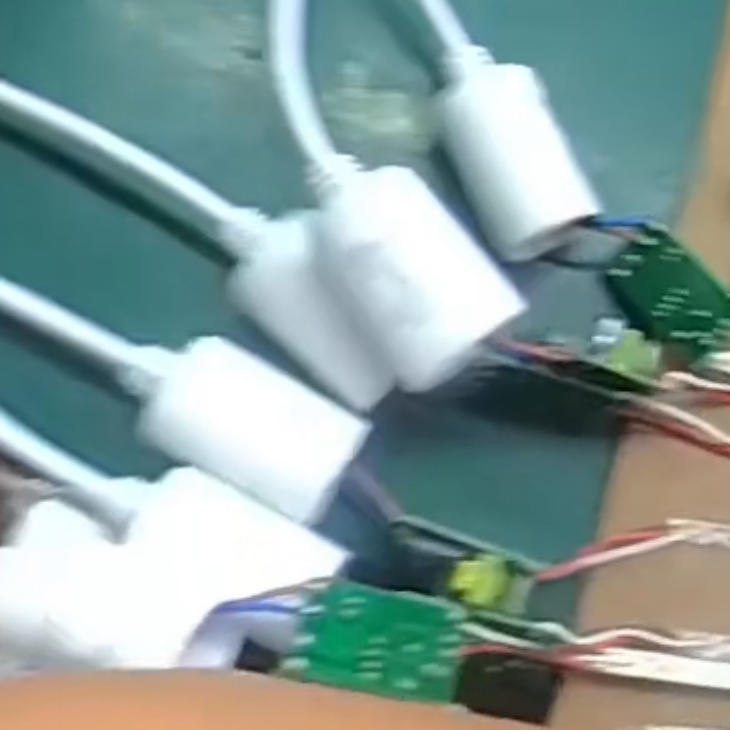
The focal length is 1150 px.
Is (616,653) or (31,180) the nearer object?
(616,653)

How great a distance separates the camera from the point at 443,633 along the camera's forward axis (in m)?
0.26

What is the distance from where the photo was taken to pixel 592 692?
10.87 inches

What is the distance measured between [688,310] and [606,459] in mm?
43

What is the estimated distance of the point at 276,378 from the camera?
27.5 centimetres

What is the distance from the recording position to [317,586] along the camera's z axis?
0.829ft

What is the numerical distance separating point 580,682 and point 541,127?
13.8cm

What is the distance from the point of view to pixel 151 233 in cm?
29.5

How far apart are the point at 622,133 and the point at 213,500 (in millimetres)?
143

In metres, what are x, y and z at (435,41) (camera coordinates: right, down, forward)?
(0.018, -0.082, 0.292)

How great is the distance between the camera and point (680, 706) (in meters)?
0.28

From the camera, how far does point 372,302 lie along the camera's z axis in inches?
9.96

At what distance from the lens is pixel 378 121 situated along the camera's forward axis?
0.30 metres

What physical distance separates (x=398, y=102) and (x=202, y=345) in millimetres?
84

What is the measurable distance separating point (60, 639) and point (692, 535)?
0.15 m

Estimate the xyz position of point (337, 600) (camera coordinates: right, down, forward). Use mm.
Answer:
(-5, 51, 252)

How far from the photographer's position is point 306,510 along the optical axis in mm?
271

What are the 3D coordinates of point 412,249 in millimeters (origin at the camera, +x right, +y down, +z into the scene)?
(11, -25, 249)

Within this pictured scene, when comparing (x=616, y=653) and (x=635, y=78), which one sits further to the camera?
(x=635, y=78)

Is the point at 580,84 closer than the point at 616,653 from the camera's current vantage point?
No
